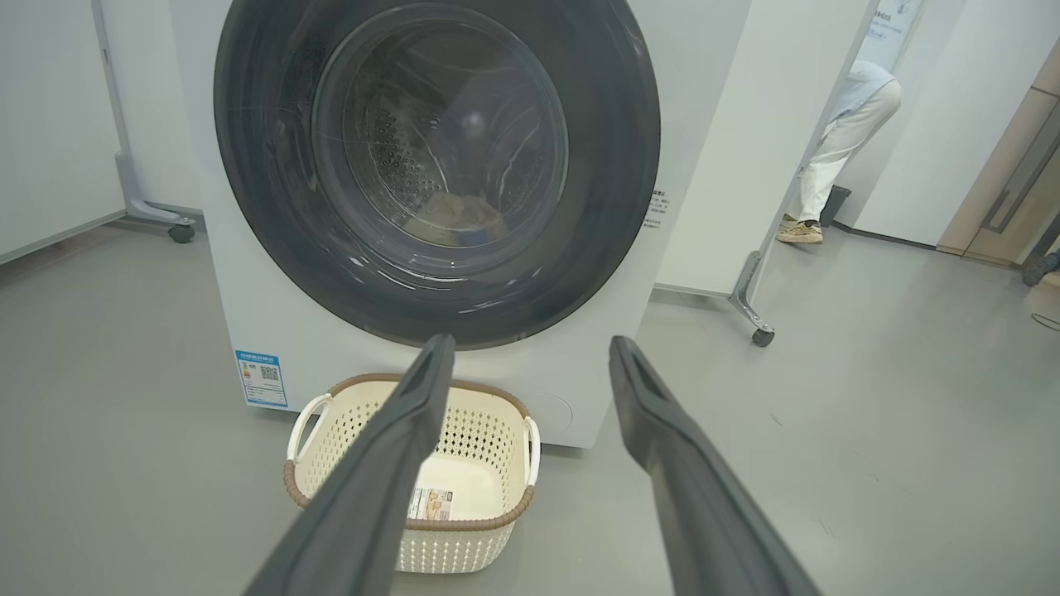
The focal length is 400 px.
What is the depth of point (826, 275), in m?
1.911
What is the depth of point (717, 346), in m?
1.110
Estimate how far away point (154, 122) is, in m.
0.994
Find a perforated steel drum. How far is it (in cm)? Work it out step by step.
Position in the image: (389, 149)
Opposite edges: (318, 152), (564, 124)
Size in pixels = sqrt((564 - 318)**2 + (152 - 124)**2) = 248 px
Physical size ~ 27.9 cm
Depth = focal length * physical size / size in pixels = 400 * 27.9 / 248 = 45.0 cm
